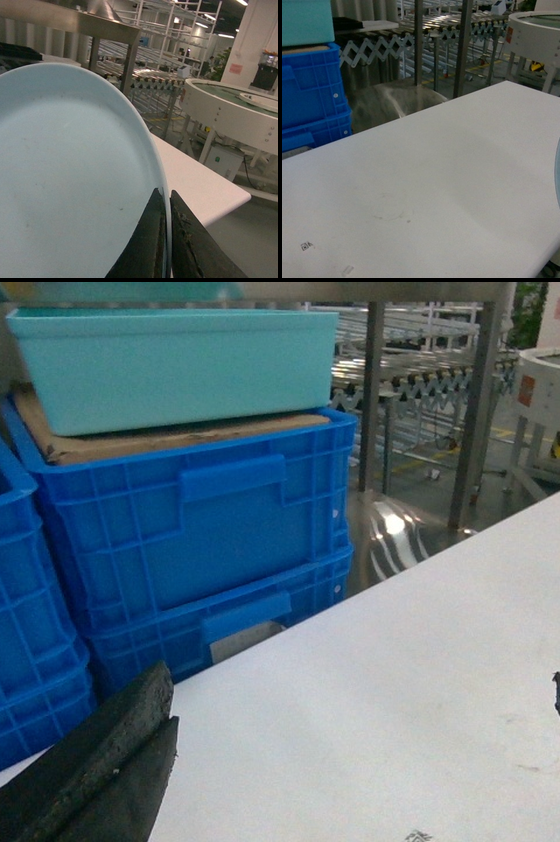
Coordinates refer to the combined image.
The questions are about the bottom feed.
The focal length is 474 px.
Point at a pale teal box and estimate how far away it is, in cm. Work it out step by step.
Pixel: (168, 364)
Edge pixels: (28, 371), (330, 373)
Apparent size = √((330 − 28)² + (373 − 371)²) = 302 px
Actual size ≈ 29.6 cm
Depth = focal length × actual size / apparent size = 474 × 29.6 / 302 = 46.5 cm
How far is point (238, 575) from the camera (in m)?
0.501
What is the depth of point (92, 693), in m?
0.428
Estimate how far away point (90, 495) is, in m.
0.377
